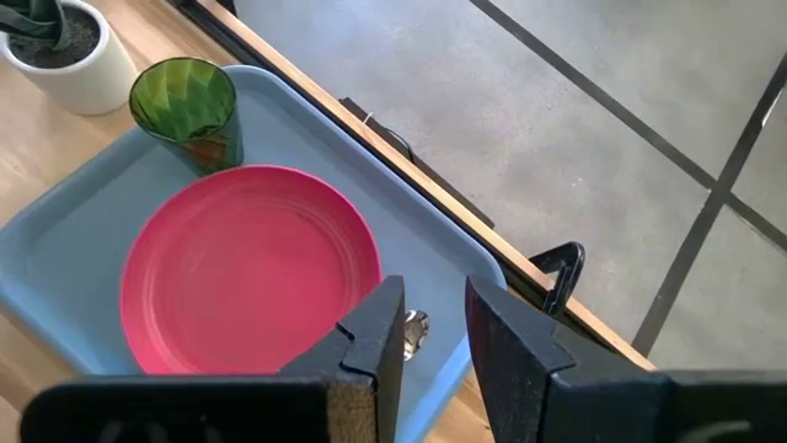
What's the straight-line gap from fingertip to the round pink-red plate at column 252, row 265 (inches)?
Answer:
14.4 in.
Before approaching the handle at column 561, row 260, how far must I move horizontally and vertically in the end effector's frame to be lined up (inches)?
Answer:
Right by 7.4 in, down by 6.3 in.
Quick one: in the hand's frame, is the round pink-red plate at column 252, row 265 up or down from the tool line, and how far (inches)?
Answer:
Down by 5.5 in.
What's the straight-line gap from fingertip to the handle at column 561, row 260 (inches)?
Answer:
16.9 in.
